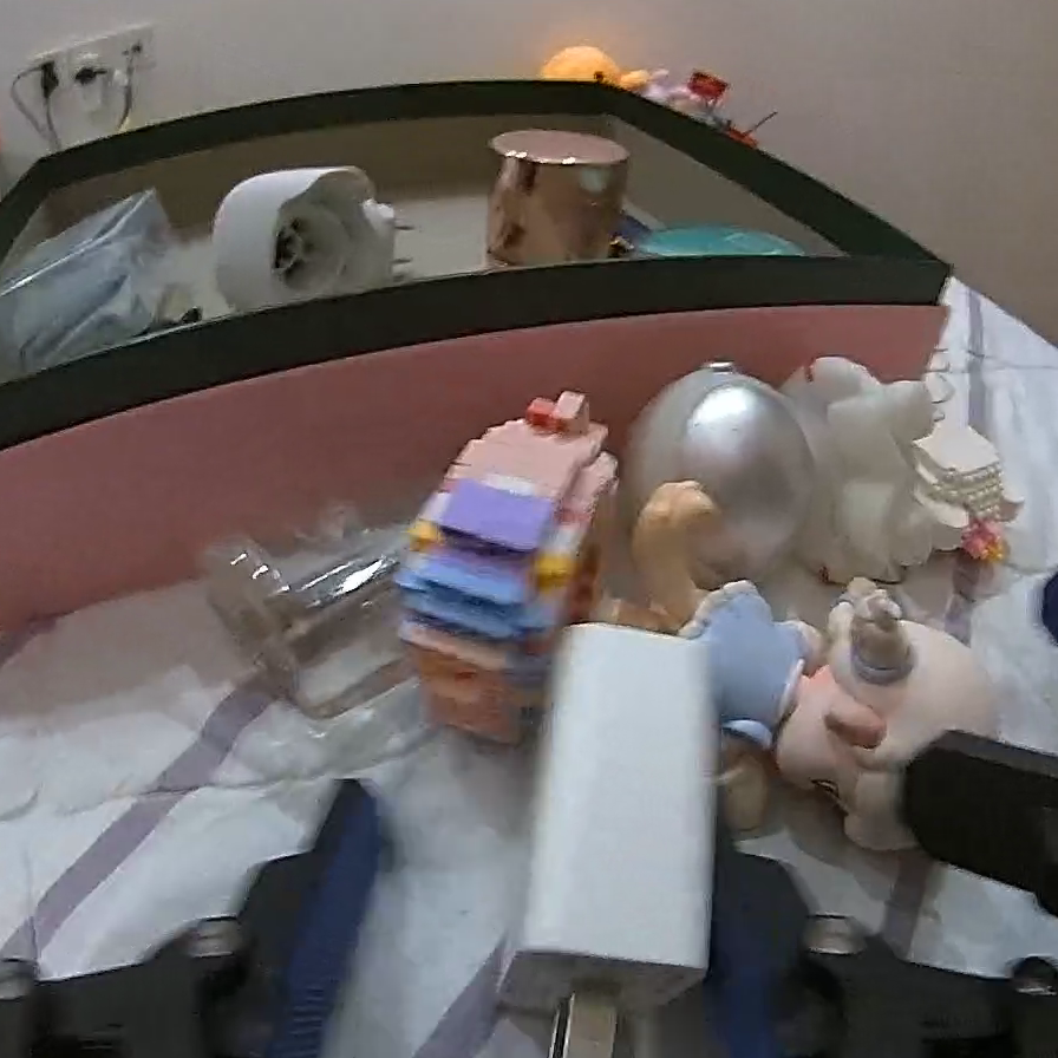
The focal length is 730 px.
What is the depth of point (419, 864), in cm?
11.4
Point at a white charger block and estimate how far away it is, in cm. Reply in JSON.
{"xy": [621, 869], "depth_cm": 8.1}
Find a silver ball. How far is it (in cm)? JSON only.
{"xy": [719, 428], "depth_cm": 13.7}
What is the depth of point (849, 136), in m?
1.221
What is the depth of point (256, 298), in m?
0.193
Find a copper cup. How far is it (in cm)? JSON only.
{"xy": [555, 203], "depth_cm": 21.0}
